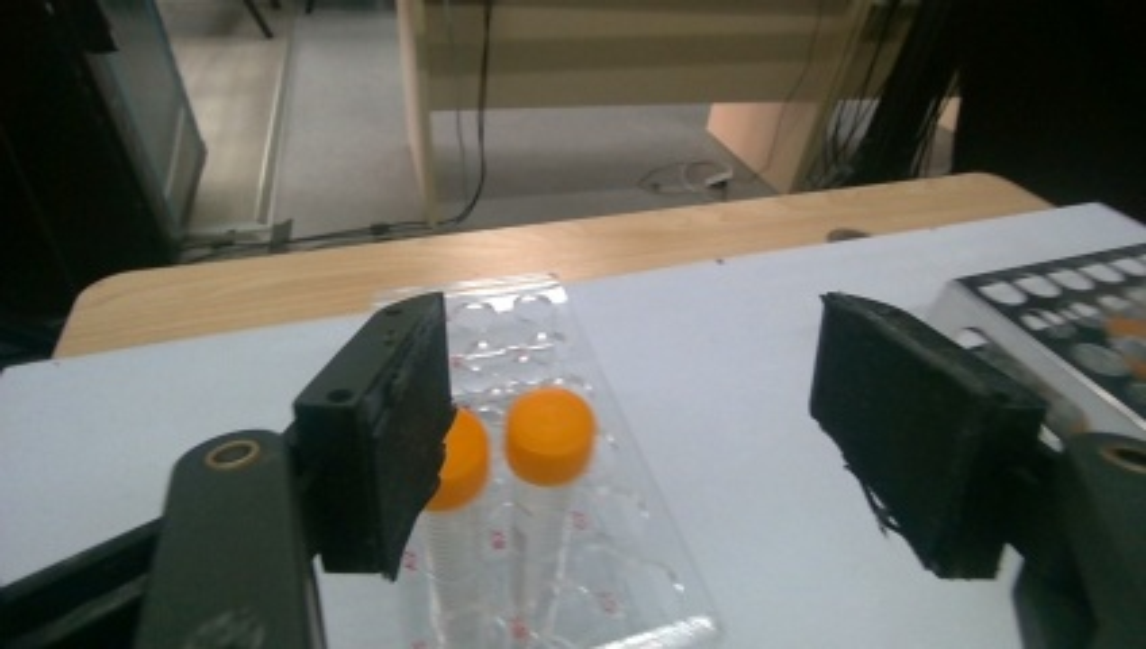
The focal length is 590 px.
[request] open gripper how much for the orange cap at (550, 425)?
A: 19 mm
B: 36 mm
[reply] A: 19 mm
